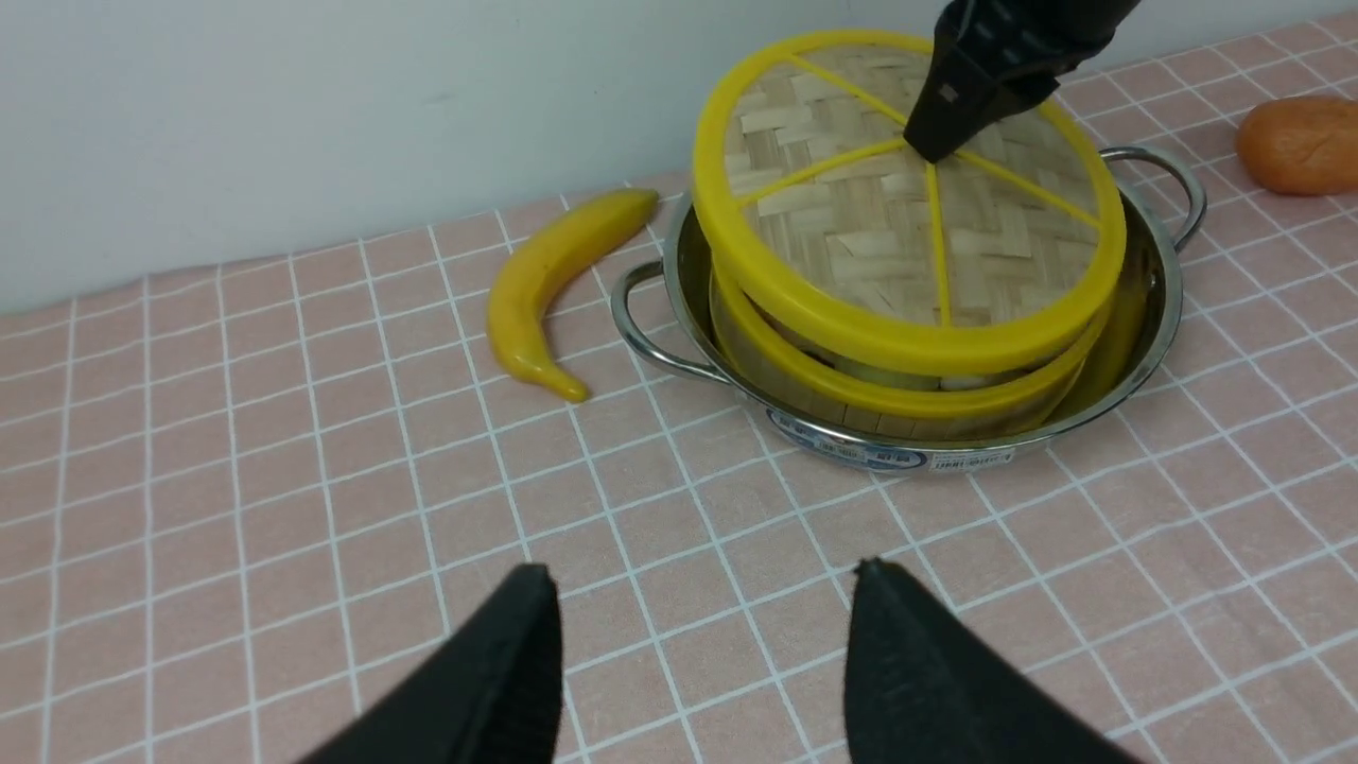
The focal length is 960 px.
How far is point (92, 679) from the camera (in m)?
0.46
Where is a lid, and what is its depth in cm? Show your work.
Pixel: (936, 266)
Endpoints: (703, 111), (1103, 305)
Size in pixels = sqrt((1103 - 703)**2 + (305 - 111)**2) = 445 px
True size ~ 21.9 cm
Distance from the camera = focal length * true size / size in pixels = 960 * 21.9 / 445 = 47.2 cm
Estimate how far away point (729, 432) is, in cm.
54.3
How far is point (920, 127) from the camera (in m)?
0.46
